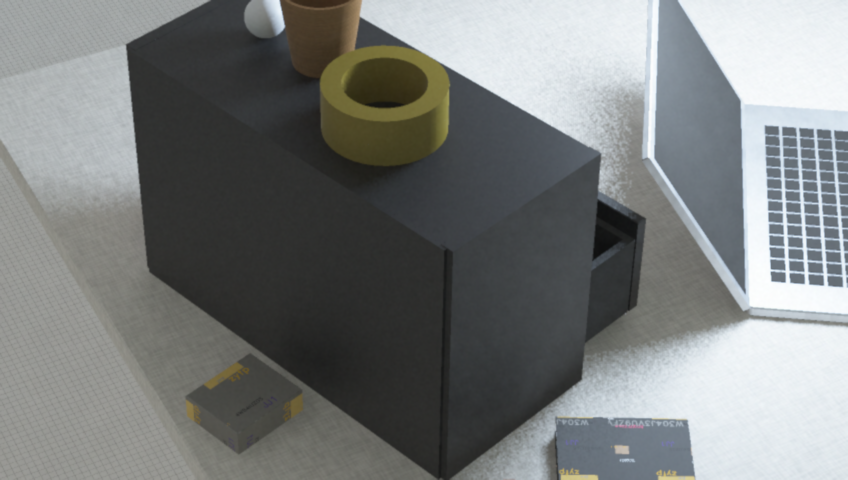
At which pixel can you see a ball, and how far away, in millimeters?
(264, 18), 1898 millimeters

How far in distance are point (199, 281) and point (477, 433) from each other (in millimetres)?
336

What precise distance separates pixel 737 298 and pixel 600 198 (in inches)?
7.02

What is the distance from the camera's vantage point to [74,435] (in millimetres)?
2762

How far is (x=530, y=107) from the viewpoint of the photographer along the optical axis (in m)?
2.310

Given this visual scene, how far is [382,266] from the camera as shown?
1.773 meters

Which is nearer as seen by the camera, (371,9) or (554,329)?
(554,329)

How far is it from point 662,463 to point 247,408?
0.384 m

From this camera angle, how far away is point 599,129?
228.0 cm

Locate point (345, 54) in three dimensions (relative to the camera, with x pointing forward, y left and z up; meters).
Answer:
(1.824, 0.070, 0.165)

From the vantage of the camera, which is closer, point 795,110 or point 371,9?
point 795,110

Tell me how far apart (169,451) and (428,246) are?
1.124 metres

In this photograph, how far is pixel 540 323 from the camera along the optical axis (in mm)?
1861

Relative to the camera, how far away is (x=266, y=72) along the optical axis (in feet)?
6.181

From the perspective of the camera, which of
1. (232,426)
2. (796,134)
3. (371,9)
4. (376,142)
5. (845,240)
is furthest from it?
(371,9)

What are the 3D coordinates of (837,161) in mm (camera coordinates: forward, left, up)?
(2222, -447, 85)

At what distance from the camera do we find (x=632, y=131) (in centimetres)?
227.8

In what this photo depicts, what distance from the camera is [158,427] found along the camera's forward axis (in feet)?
9.107
